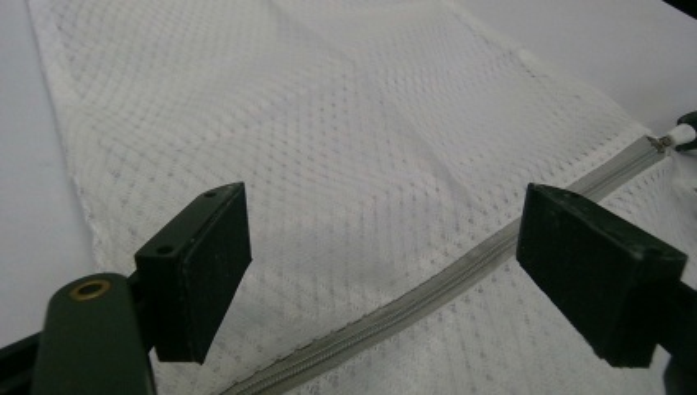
depth at the spot at x=502, y=134: 0.213 m
line length the spot at x=587, y=153 to the spot at x=104, y=140: 0.264 m
the spot at x=587, y=153 camera distance: 0.212 m
estimated 3D distance, the spot at x=426, y=219 to the spot at x=74, y=221: 0.152 m
distance camera to the spot at x=104, y=140: 0.171 m
depth difference (the spot at x=669, y=191 farther than the spot at x=74, y=221): 0.058 m
distance camera to the spot at x=533, y=125: 0.221 m
range to the spot at x=426, y=219: 0.167 m
